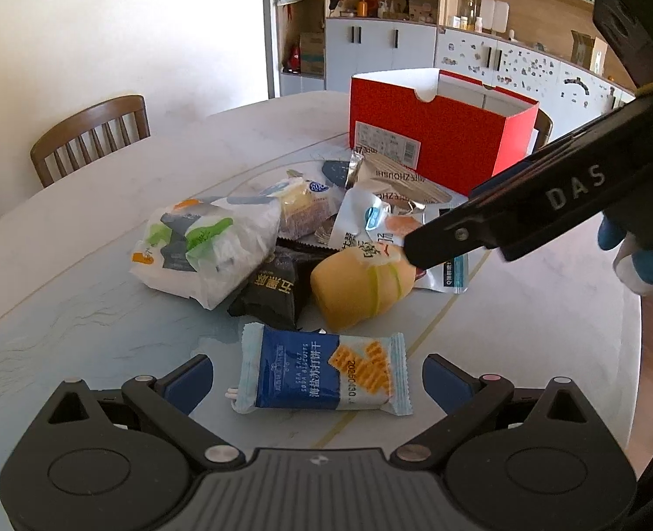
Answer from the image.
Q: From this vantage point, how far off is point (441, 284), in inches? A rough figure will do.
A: Its depth is about 9 in.
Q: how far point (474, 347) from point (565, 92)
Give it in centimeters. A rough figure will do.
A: About 197 cm apart.
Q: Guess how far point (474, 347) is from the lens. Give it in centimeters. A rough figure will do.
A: The depth is 20 cm.
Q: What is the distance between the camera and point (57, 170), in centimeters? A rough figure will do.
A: I'd say 77 cm.
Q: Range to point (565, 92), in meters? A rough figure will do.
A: Approximately 1.28 m.
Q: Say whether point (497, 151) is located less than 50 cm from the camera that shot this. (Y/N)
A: Y
